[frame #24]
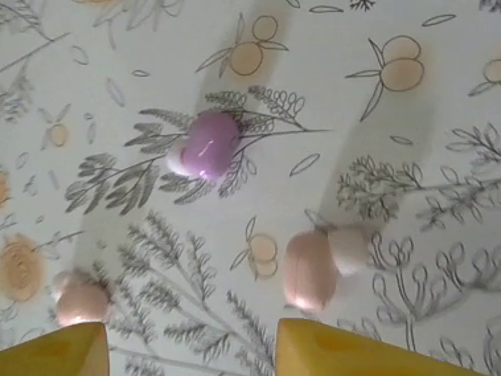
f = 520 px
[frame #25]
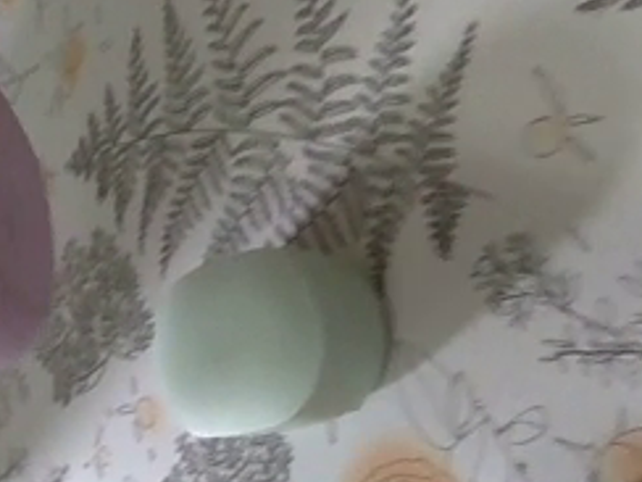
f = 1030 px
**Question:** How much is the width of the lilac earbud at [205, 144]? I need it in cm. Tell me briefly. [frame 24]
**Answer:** Roughly 1.6 centimeters.

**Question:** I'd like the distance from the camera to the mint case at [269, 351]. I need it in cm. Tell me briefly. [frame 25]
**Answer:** 22.1 centimeters.

